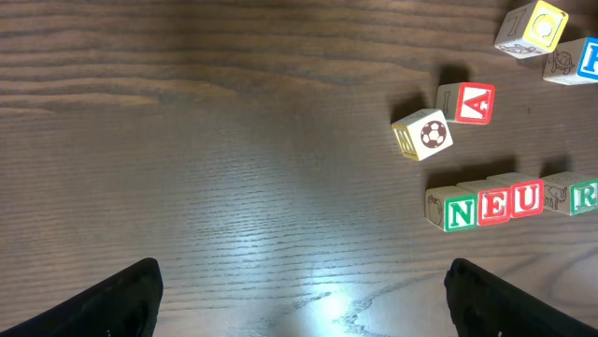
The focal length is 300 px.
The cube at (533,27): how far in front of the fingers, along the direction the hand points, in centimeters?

I'd say 18.0 cm.

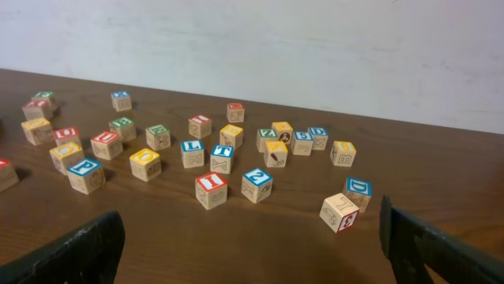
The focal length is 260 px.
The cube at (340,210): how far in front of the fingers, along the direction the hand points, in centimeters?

I'd say 16.6 cm.

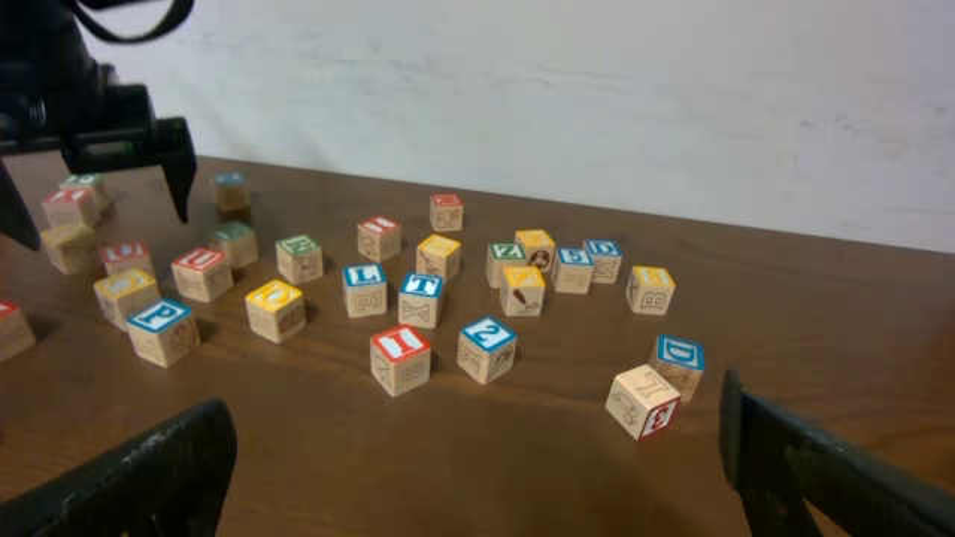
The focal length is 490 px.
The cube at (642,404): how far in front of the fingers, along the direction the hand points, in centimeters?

I'd say 16.0 cm.

